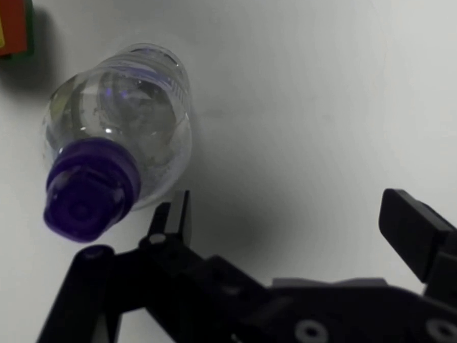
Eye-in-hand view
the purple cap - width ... 30 millimetres
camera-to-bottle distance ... 149 millimetres
